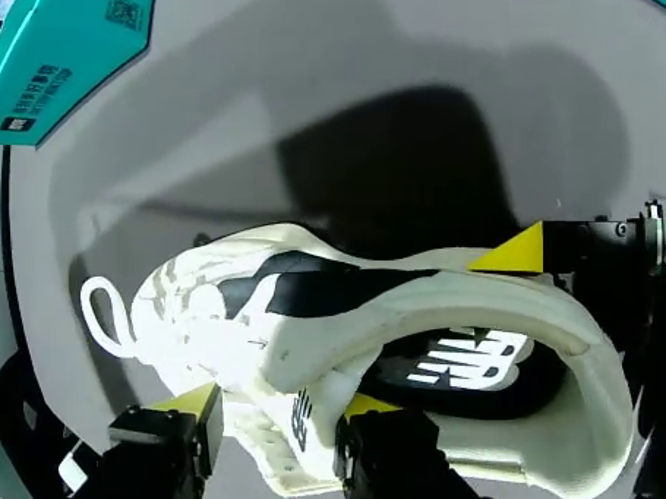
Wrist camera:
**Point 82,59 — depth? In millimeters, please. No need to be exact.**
Depth: 199 mm.

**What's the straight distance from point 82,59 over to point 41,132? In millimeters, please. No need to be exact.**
Approximately 229 mm.

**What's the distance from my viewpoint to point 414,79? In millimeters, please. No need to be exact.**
165 mm or so.

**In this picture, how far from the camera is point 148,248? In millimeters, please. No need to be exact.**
About 248 mm from the camera.

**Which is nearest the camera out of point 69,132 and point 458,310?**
Should be point 458,310.

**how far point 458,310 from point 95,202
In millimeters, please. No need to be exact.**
The distance is about 367 mm.

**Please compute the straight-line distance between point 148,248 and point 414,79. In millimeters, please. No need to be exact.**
Straight line: 256 mm.

